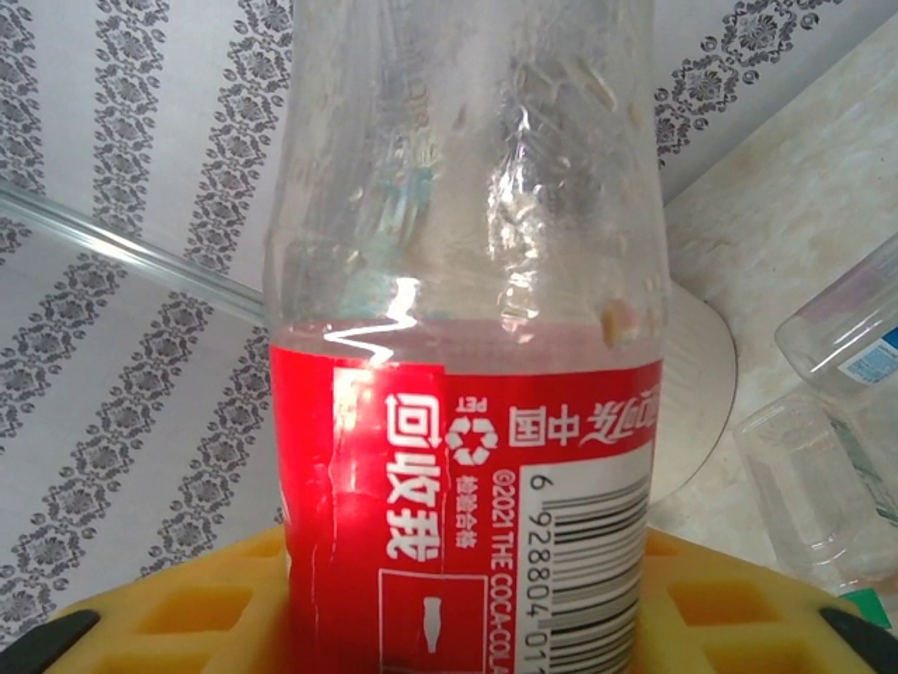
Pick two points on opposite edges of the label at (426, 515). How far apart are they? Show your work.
Real size ≈ 4.2 cm
Edges: (283, 510), (644, 523)
Apparent size = √((644 - 283)² + (523 - 510)²) = 361 px
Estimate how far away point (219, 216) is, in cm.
77.9
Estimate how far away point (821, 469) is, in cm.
35.7
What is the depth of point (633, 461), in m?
0.06
